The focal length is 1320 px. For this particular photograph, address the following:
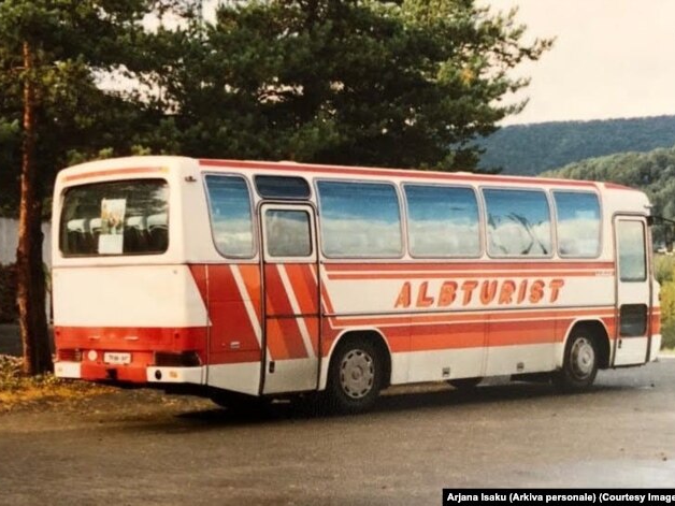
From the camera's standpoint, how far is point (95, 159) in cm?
1821

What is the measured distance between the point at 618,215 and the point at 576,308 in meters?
1.87

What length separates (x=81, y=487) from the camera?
9.98m

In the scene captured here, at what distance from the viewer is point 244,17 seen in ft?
71.9

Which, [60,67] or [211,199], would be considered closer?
[211,199]

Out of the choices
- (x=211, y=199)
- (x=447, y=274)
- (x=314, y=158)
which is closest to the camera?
(x=211, y=199)

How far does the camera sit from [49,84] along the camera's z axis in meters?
17.4

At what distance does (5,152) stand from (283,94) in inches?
210

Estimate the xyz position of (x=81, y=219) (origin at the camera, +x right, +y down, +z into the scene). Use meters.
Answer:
(-3.00, -0.39, 15.42)

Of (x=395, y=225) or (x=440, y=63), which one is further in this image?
(x=440, y=63)

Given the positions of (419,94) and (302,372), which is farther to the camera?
(419,94)

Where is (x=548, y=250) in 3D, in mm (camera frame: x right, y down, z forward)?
(2982, -30, 18601)

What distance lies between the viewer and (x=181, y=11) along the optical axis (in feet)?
64.0

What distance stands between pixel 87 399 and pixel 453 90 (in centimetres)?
949

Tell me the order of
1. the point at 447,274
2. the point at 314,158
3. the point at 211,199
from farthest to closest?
1. the point at 314,158
2. the point at 447,274
3. the point at 211,199

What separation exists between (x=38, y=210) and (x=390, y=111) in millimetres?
6556

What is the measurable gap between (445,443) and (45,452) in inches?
150

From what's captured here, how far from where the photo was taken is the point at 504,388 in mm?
20381

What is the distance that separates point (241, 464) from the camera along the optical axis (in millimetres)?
11326

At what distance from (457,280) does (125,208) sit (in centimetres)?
471

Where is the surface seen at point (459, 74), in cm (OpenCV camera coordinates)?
(224, -328, 2419)

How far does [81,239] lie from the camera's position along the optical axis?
1538 centimetres

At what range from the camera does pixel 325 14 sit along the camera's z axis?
23.1 m
